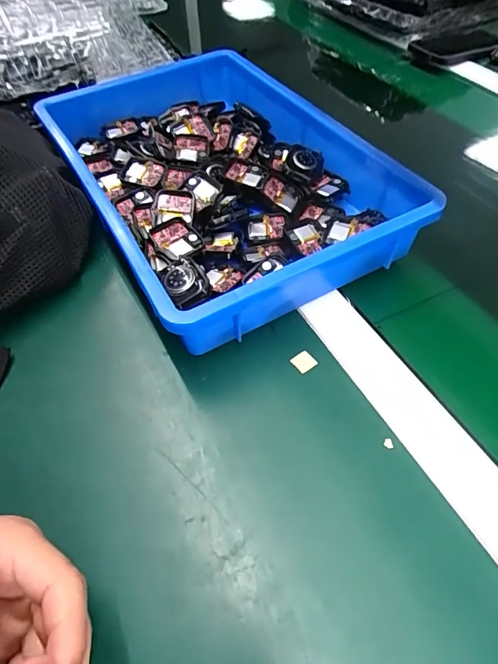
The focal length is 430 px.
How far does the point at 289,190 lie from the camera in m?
0.43

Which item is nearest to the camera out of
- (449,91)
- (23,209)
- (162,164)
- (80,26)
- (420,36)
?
(23,209)

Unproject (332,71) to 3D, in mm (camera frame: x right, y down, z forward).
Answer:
(161, -502, 821)

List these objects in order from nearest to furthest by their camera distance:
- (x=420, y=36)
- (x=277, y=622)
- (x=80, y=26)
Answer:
(x=277, y=622) < (x=80, y=26) < (x=420, y=36)

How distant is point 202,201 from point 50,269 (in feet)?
0.49

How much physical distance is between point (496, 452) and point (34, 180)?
1.327ft

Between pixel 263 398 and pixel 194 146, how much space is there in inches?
11.45

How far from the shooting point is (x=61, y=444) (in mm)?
300

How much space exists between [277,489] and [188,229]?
0.749 feet

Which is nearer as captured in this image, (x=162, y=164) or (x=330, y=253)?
(x=330, y=253)

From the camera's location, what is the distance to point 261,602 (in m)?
0.24

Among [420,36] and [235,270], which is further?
[420,36]

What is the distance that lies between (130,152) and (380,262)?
11.24 inches

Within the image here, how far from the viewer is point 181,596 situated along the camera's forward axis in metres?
0.24

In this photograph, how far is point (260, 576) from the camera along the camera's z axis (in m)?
0.24

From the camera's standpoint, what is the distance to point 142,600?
239mm

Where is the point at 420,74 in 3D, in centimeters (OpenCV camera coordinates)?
(29.1, -43.8, 72.4)

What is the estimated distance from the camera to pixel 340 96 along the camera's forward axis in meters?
0.86

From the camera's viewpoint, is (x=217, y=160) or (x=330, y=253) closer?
(x=330, y=253)

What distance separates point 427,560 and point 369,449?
71mm

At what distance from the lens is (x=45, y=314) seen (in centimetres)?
36.0

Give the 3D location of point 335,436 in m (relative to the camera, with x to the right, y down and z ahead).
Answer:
(0.060, 0.072, 0.294)

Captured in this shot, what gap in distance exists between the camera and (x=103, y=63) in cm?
51.3
